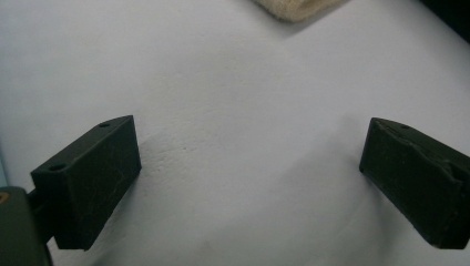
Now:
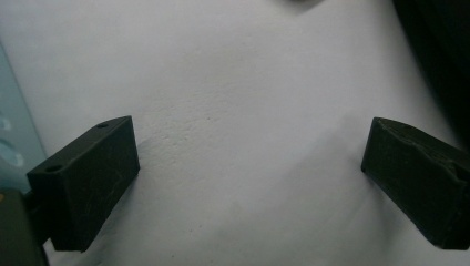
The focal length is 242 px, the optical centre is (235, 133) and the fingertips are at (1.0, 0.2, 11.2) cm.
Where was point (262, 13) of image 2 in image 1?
[249, 35]
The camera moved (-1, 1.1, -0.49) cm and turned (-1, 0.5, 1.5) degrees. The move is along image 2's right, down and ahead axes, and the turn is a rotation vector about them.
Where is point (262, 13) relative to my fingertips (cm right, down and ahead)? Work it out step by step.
Same point in image 1: (249, 35)
Lens distortion: small
With the camera's turn undone = (249, 35) rotated by (1, -0.5, -1.5) degrees = (244, 30)
Parallax in x = 244 − 262 = -18 px
Pixels from centre = 244 − 235 = 9 px
Depth = (focal length × move right − pixels from centre × move ahead) ÷ parallax = (242 × (-1) − 9 × (-0.49)) ÷ (-18) = (-242 − (-4.41)) ÷ (-18) = -237.59 ÷ (-18) = 13.2 cm
Right of the camera = (x − centre x) × depth ÷ focal length = (262 − 235) × 13.2 ÷ 242 = 1.5 cm
Down from the camera = (y − centre y) × depth ÷ focal length = (13 − 133) × 13.2 ÷ 242 = -6.5 cm
From the fingertips = (right, down, depth) − fingertips = (1.5, -6.5, 13.2) − (1.0, 0.2, 11.2) = (0.5, -6.7, 2.0) cm
Would closing now pinch that exact spot? no
